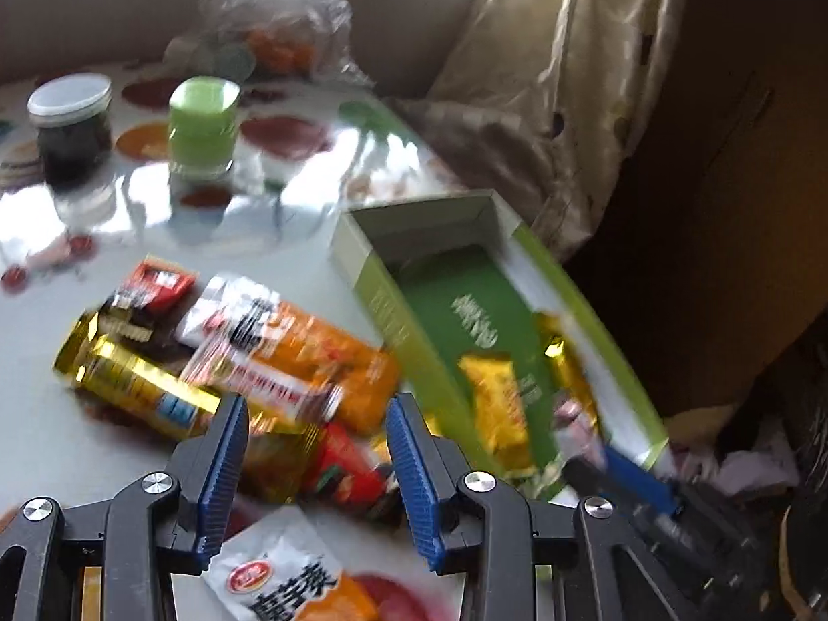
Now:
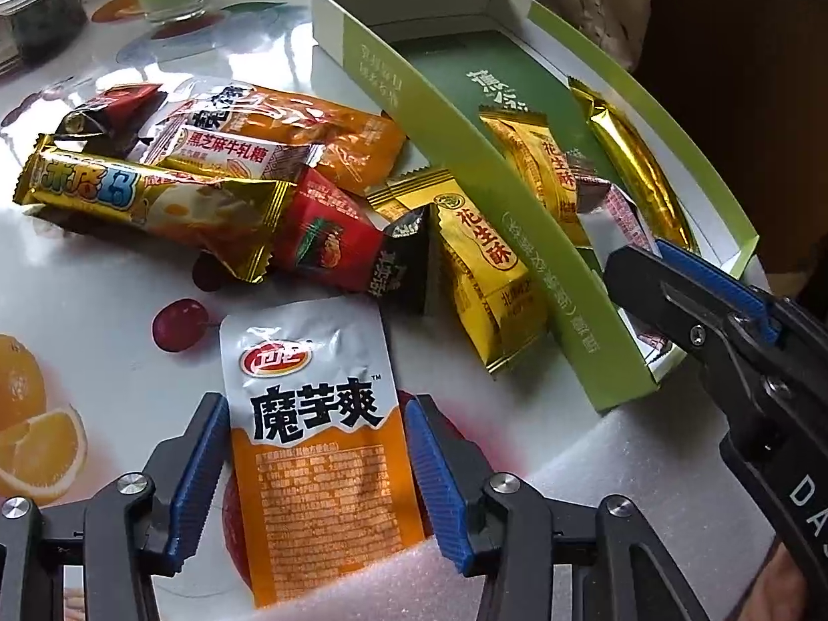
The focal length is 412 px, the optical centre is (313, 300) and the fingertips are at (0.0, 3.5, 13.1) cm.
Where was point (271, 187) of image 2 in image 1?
[304, 437]
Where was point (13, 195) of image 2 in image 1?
[54, 362]
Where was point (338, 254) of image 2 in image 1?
[347, 494]
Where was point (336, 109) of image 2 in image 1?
[347, 343]
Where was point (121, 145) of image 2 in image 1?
[160, 340]
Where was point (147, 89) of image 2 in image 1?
[183, 281]
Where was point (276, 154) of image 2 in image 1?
[306, 401]
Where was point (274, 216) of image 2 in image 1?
[304, 459]
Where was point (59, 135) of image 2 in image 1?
[103, 316]
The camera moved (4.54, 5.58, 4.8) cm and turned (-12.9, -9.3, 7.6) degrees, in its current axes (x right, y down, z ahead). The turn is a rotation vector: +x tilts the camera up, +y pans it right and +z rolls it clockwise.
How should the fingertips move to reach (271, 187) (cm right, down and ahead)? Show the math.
In image 1: (304, 437)
Lens distortion: small
Corrected for the turn = (304, 437) rotated by (12.9, 9.3, -7.6) degrees = (382, 336)
Shift in y = 336 − 187 = 149 px
Pixels from centre = 336 − 300 = 36 px
Depth = (focal length × move down − pixels from centre × move ahead) ÷ shift = (412 × 5.58 − 36 × 4.8) ÷ 149 = (2298.96 − 172.8) ÷ 149 = 2126.16 ÷ 149 = 14.3 cm
Right of the camera = (x − centre x) × depth ÷ focal length = (271 − 313) × 14.3 ÷ 412 = -1.5 cm
Down from the camera = (y − centre y) × depth ÷ focal length = (187 − 300) × 14.3 ÷ 412 = -3.9 cm
From the fingertips = (right, down, depth) − fingertips = (-1.5, -3.9, 14.3) − (0.0, 3.5, 13.1) = (-1.5, -7.4, 1.2) cm
Between the fingers? no
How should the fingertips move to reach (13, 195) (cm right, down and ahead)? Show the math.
In image 1: (54, 362)
Lens distortion: too large to triangulate
Estimated depth ≈ 15.5 cm
Right of the camera ≈ -14.5 cm
Down from the camera ≈ -5.0 cm
From the fingertips = (right, down, depth) − fingertips = (-14.5, -5.0, 15.5) − (0.0, 3.5, 13.1) = (-14.5, -8.5, 2.4) cm
Between the fingers? no
